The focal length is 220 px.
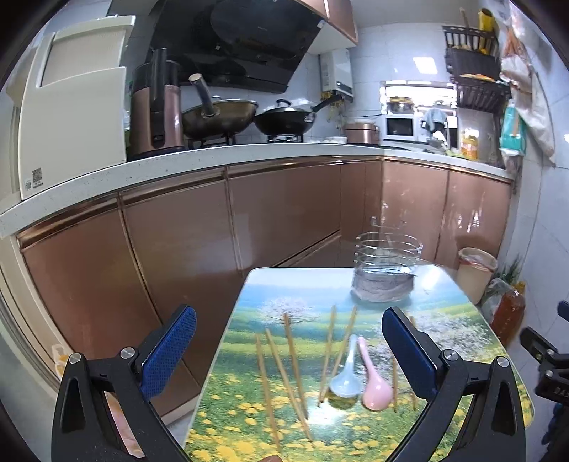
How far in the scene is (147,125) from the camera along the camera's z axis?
1.156 ft

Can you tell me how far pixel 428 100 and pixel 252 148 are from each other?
1860 millimetres

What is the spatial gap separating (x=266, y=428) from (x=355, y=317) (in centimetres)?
28.7

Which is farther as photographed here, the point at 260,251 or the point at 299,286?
the point at 260,251

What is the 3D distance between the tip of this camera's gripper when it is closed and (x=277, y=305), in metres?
0.371

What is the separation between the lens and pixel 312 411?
9.80 inches

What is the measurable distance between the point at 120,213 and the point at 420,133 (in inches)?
76.59

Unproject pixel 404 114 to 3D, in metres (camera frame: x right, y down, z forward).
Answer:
(0.980, -1.091, 1.449)

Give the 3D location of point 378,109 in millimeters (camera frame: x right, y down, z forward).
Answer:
(805, -1199, 1604)

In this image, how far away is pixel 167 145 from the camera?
1.327ft

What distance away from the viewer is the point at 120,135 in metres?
0.286

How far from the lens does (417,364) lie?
0.068m

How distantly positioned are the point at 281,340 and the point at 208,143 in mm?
735

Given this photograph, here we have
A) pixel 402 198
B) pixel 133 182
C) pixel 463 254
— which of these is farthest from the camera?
pixel 402 198

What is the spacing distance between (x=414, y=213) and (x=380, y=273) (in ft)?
3.499

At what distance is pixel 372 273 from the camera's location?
444 millimetres

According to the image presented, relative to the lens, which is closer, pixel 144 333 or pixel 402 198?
pixel 144 333

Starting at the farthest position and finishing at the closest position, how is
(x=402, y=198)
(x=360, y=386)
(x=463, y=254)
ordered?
(x=402, y=198) > (x=463, y=254) > (x=360, y=386)

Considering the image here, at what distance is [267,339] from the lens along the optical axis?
1.276ft

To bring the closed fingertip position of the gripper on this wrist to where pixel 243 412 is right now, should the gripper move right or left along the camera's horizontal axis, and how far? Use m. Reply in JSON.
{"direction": "left", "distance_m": 0.068}

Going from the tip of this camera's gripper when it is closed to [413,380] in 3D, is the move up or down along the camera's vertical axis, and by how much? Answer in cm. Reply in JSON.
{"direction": "down", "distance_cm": 2.4}

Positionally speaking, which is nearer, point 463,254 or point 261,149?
point 261,149

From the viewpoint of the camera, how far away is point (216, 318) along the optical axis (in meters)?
0.576

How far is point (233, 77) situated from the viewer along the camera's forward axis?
2.907ft

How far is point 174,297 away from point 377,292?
0.467 meters

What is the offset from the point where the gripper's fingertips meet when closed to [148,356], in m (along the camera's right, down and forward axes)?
(-0.057, 0.011, -0.064)

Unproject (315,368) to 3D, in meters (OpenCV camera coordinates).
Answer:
(0.044, 0.213, 0.324)
